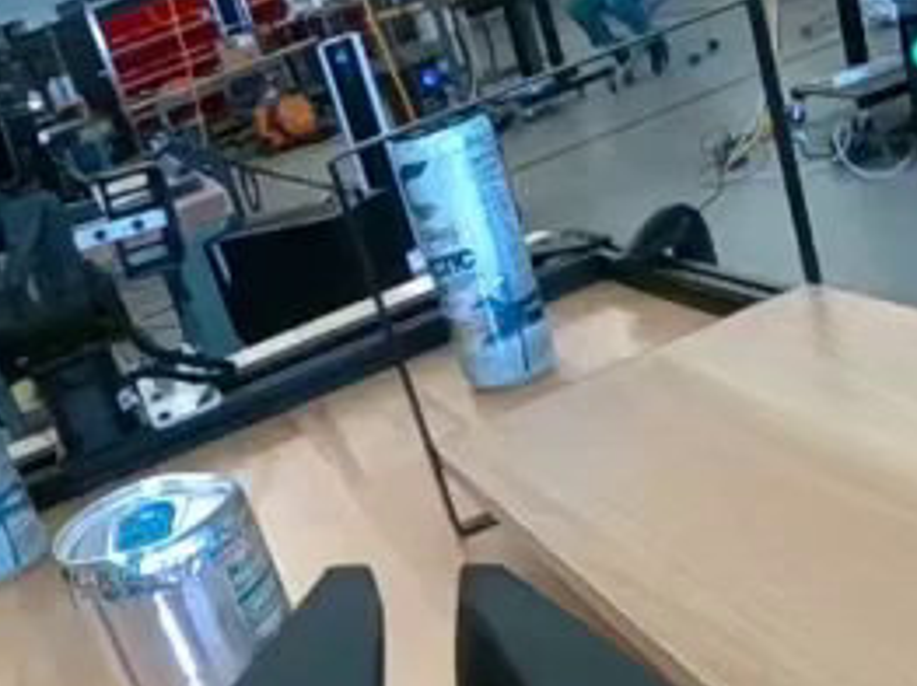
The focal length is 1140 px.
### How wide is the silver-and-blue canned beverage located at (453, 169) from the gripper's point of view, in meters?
about 0.055 meters

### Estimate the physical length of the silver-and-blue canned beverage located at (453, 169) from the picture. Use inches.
about 6.0 inches

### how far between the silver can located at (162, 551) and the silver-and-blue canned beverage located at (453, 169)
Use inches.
about 15.6 inches

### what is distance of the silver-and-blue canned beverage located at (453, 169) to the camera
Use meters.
about 0.619 meters

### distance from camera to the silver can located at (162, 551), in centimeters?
about 28.1 centimeters

